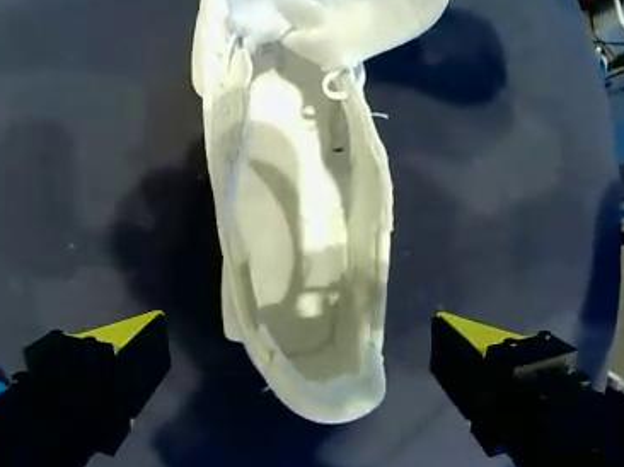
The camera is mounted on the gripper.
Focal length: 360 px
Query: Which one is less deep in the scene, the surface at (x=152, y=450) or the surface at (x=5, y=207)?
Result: The surface at (x=5, y=207).
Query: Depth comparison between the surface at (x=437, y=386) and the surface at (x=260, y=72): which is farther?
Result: The surface at (x=437, y=386).
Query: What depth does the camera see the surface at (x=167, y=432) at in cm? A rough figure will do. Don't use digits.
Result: Twenty-three centimetres.
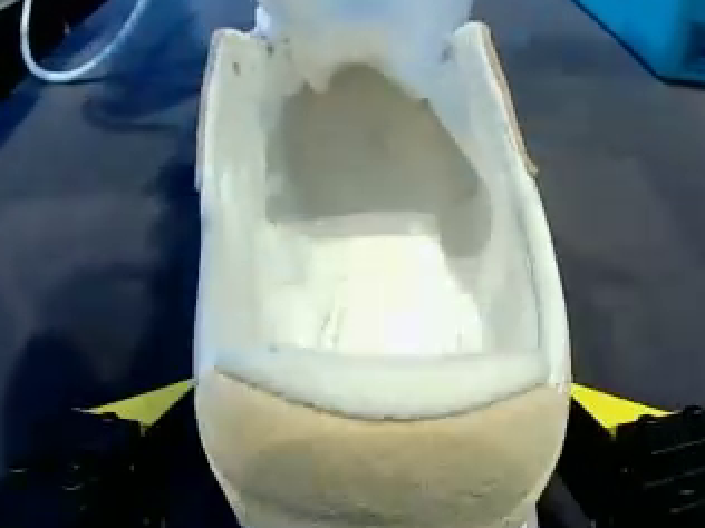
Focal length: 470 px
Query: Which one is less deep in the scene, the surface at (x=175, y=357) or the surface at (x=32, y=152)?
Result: The surface at (x=175, y=357).
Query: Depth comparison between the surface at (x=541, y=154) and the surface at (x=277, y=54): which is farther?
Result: The surface at (x=541, y=154).
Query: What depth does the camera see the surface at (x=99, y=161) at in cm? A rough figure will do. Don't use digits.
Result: Twenty-eight centimetres.
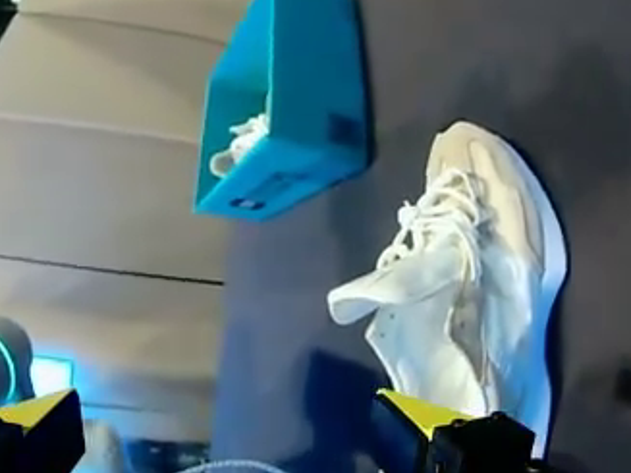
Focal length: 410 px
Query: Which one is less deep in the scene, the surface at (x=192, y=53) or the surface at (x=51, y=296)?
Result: The surface at (x=51, y=296).
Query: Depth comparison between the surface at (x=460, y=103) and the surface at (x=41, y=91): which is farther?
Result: The surface at (x=41, y=91).
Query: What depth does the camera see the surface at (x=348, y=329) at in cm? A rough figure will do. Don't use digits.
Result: Fifty centimetres.
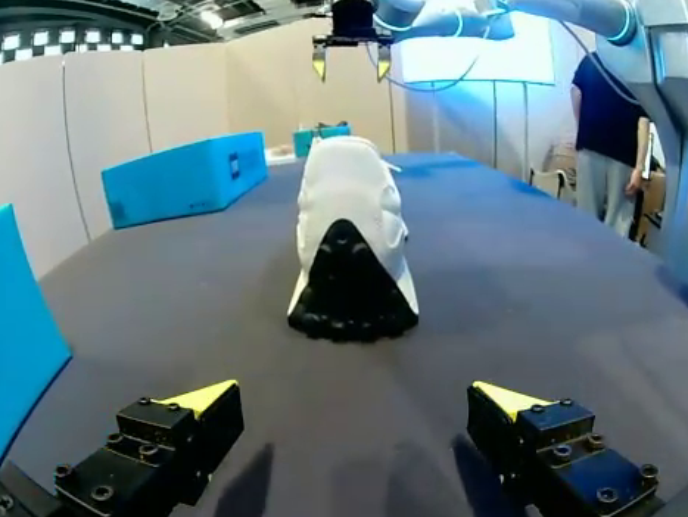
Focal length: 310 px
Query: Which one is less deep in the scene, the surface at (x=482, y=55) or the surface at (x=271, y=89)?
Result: The surface at (x=482, y=55).
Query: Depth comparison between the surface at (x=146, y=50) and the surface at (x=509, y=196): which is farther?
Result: The surface at (x=146, y=50).
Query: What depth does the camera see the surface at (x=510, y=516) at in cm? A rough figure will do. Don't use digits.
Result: Eight centimetres.
